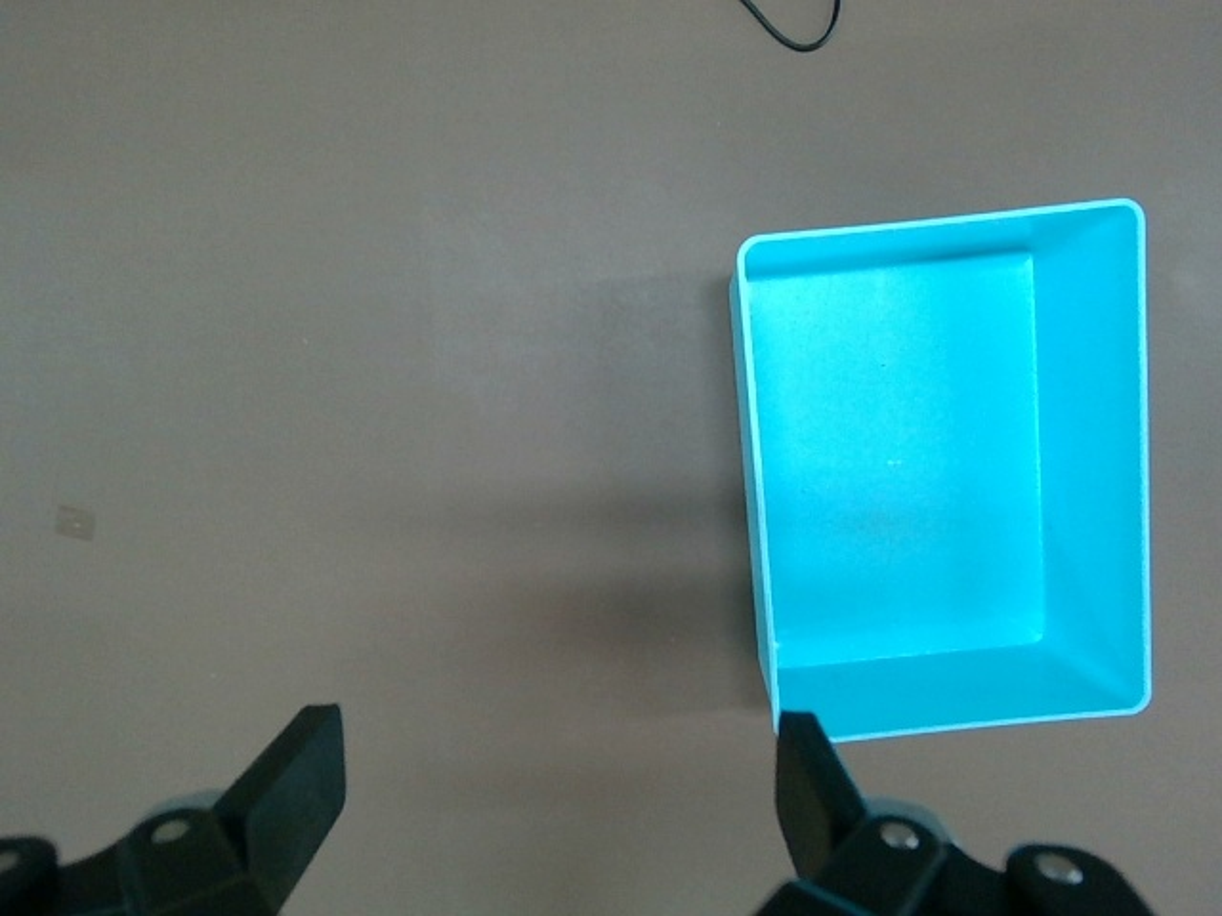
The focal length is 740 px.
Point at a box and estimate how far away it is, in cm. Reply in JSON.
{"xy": [944, 371], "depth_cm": 53.8}
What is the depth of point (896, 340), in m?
0.536
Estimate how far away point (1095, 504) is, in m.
0.492
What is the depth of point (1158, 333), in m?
0.536
